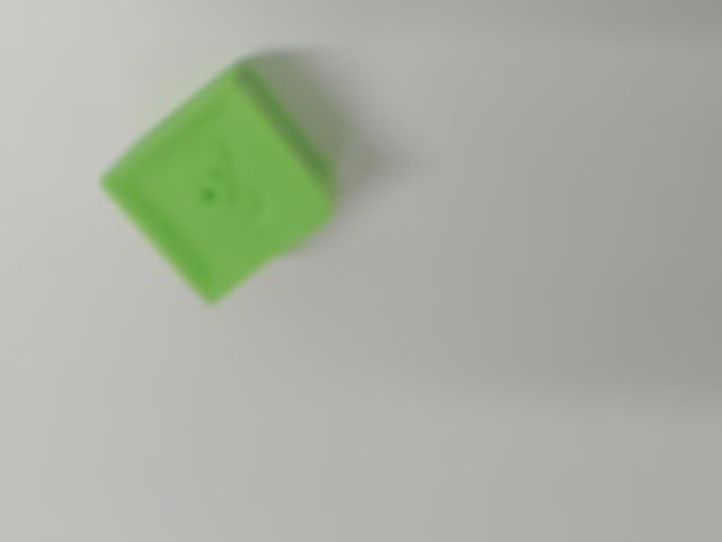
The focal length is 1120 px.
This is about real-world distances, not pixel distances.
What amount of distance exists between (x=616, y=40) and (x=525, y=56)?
0.105ft

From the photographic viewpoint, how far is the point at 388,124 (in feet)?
1.33

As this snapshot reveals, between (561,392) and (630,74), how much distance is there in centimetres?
12.3

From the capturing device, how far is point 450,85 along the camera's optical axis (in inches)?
15.84

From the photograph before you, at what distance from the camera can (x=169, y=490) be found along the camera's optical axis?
444 mm

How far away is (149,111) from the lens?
1.323ft

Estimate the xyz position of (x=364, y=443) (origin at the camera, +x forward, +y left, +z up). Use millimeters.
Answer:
(440, -1, -68)

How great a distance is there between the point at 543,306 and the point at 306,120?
4.47 inches

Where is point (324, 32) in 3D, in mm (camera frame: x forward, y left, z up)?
(397, 13, 85)

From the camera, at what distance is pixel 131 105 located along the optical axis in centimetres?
40.3

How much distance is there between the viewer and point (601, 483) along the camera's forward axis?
44.6 cm

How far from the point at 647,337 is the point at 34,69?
9.74 inches

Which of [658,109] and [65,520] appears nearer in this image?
[658,109]

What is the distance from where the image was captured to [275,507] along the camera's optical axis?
44.7 cm

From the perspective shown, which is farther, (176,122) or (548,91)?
(548,91)

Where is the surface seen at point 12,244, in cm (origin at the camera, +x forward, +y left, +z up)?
(41.6, 13.0, 1.0)

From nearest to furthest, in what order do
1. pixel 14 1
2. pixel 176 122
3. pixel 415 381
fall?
pixel 176 122 → pixel 14 1 → pixel 415 381

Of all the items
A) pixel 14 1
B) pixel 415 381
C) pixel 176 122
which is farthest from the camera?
pixel 415 381

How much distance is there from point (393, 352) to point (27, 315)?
14.0 centimetres

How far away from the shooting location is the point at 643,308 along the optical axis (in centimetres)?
42.6

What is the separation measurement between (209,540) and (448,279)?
0.14 metres

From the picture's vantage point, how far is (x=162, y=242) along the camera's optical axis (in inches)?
14.30

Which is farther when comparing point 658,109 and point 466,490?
point 466,490
